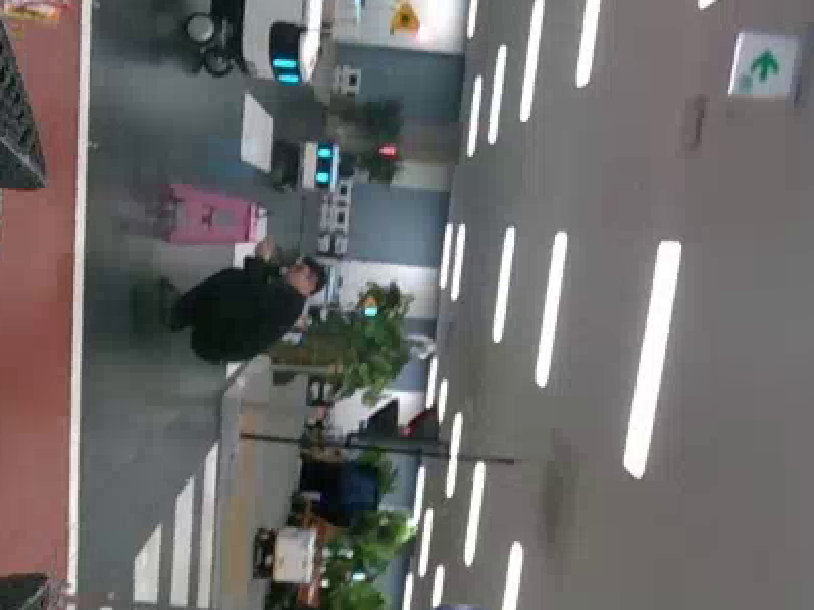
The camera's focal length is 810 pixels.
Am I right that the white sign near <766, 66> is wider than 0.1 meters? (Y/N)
Y

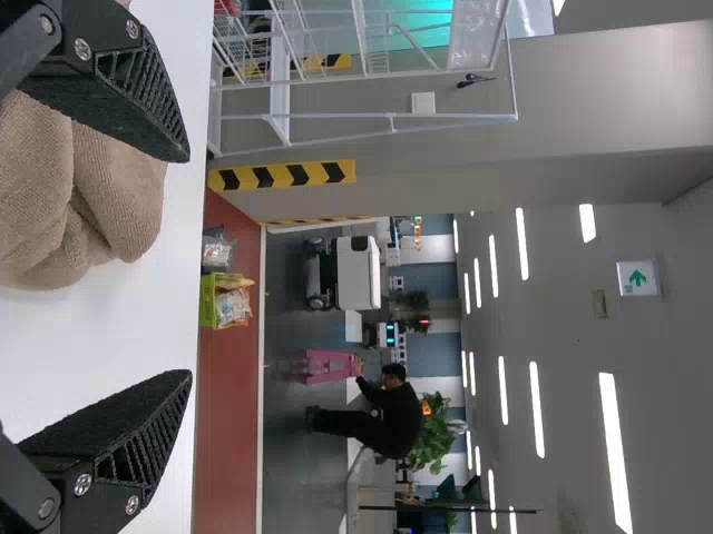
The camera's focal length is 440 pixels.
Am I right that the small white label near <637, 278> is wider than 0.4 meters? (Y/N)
N

